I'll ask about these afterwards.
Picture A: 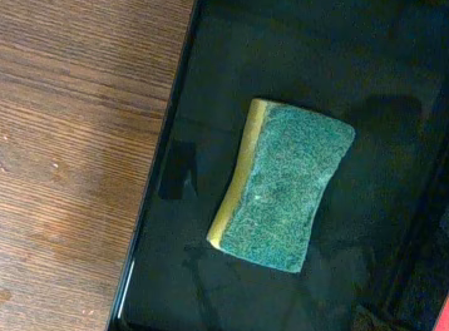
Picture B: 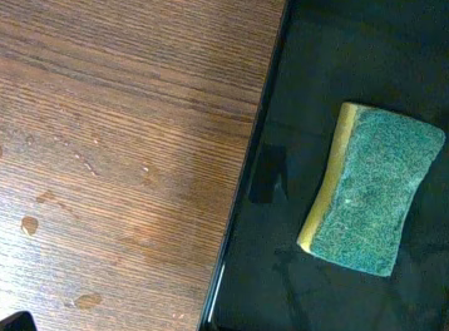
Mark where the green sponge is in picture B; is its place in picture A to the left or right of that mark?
left

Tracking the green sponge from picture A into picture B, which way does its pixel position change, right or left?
right

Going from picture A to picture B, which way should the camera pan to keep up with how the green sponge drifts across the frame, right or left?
right

